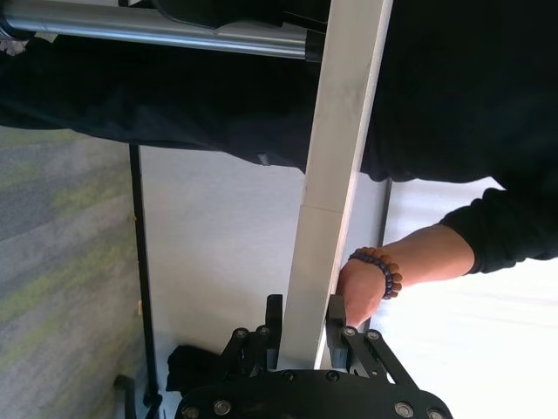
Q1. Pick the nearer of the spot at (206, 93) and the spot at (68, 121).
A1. Out of the spot at (206, 93) and the spot at (68, 121), closest to the camera is the spot at (206, 93).

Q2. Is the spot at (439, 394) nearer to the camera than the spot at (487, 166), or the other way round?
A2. Between the spot at (487, 166) and the spot at (439, 394), the one more in the foreground is the spot at (487, 166).

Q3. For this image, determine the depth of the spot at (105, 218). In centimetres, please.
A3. The spot at (105, 218) appears at a camera distance of 122.9 centimetres.

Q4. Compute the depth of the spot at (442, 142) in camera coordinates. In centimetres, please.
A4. Seen from the camera, the spot at (442, 142) lies at a depth of 51.4 centimetres.

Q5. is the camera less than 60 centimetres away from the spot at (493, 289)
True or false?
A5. false

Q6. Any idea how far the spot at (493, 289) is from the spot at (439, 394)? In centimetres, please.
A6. The direct distance between the spot at (493, 289) and the spot at (439, 394) works out to 51.9 centimetres.

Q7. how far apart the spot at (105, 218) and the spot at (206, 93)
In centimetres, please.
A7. The distance separating the spot at (105, 218) and the spot at (206, 93) is roughly 88.7 centimetres.

